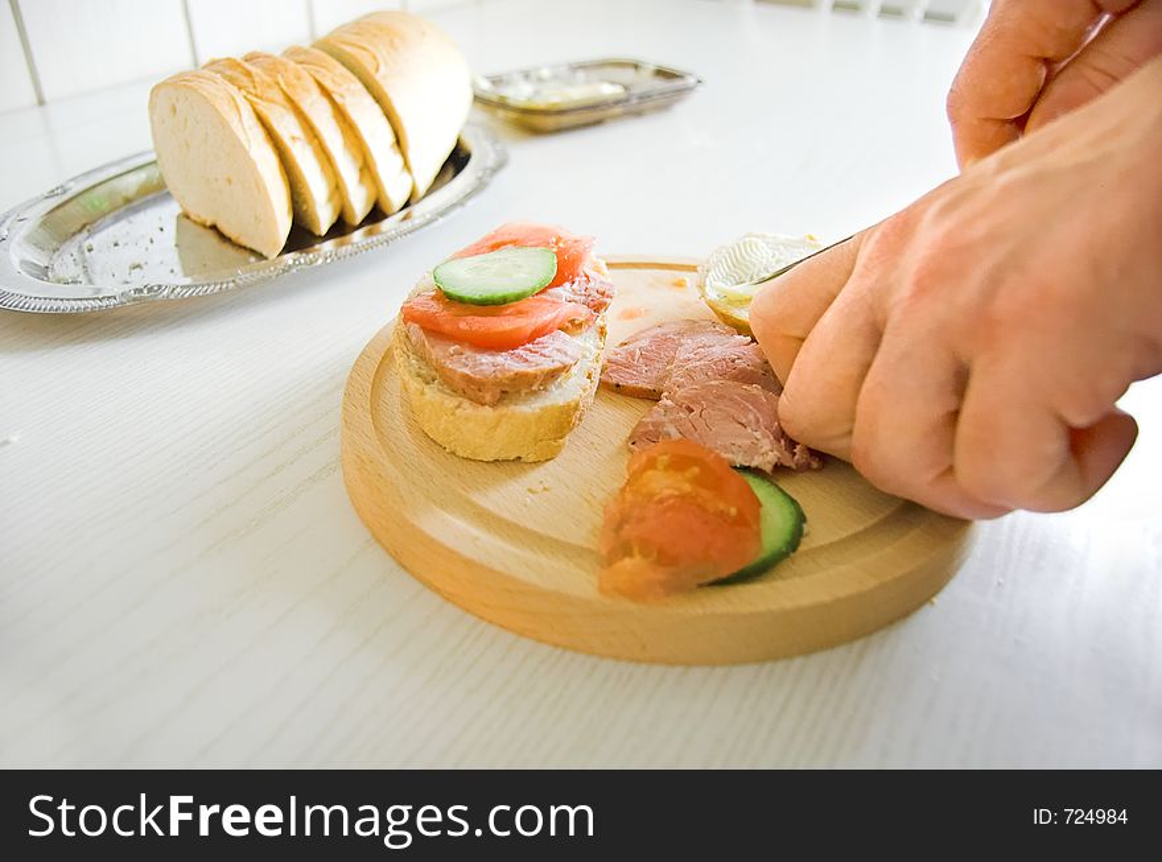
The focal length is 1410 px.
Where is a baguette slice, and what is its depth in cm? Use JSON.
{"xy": [511, 415], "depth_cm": 49.7}
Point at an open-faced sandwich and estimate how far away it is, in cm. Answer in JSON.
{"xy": [505, 342], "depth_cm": 50.9}
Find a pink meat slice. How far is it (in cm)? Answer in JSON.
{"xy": [725, 425], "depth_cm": 50.6}
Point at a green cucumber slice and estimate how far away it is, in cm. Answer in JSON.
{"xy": [497, 275], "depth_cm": 52.4}
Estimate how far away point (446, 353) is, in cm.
51.0
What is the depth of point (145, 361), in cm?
59.4
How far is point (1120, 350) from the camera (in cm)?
41.0
